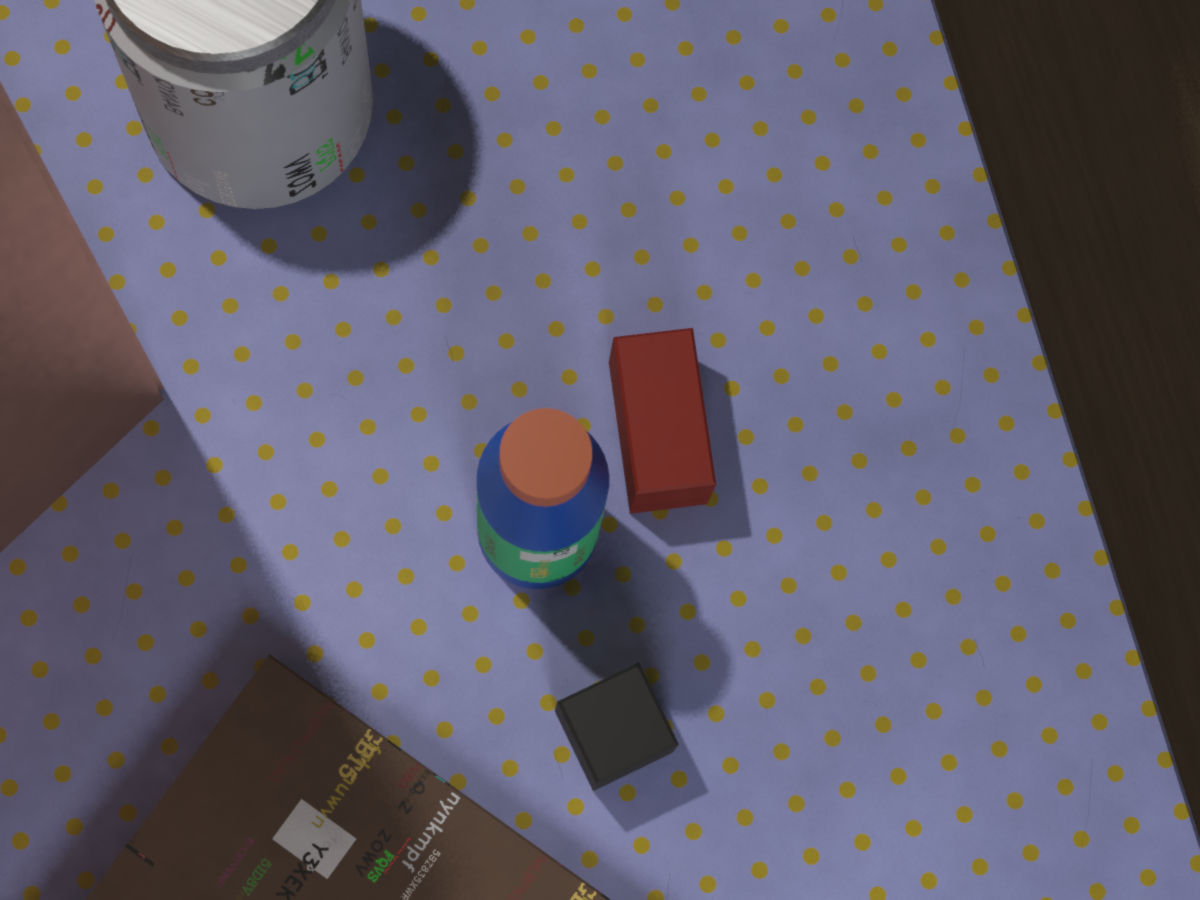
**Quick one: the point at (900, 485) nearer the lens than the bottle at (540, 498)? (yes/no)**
No

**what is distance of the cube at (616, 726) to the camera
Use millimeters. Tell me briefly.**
About 845 millimetres.

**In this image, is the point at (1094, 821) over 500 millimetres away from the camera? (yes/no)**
Yes

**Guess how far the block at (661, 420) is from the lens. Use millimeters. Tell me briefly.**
865 millimetres or so.

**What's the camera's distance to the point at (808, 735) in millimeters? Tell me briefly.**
It's about 881 millimetres away.

